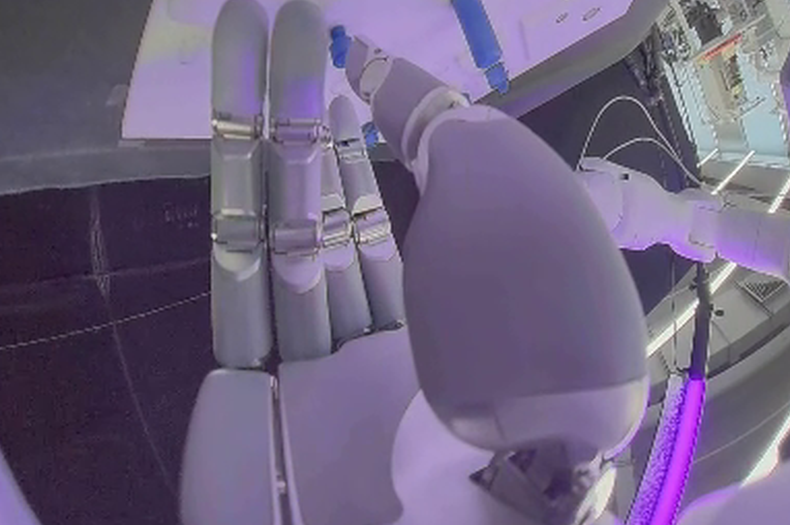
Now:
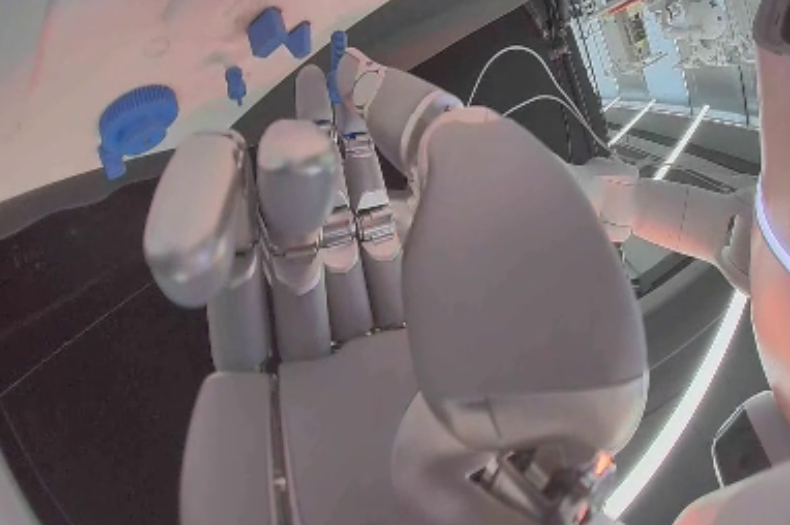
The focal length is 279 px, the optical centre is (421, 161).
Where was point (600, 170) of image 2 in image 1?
[689, 197]
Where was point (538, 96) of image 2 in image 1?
[637, 138]
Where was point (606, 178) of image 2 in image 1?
[693, 203]
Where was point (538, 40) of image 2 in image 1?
[638, 89]
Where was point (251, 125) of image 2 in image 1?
hidden
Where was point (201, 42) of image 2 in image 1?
[460, 73]
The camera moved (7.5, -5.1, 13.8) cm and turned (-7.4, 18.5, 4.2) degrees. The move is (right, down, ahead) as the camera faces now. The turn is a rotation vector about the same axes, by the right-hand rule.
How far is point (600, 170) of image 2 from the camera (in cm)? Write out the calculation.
In image 1: (689, 197)
Lens distortion: too large to triangulate
Depth by eye: about 42.5 cm
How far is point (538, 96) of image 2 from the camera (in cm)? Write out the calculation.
In image 1: (637, 138)
Lens distortion: too large to triangulate
Depth by eye: about 65.7 cm
